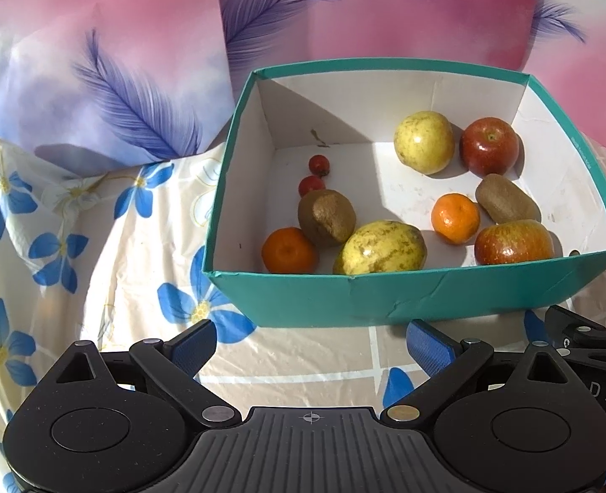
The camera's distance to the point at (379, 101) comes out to 285 millimeters.
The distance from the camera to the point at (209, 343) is 127 millimeters.
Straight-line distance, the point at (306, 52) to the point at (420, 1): 153 millimeters.
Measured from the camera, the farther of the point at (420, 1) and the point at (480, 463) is the point at (420, 1).
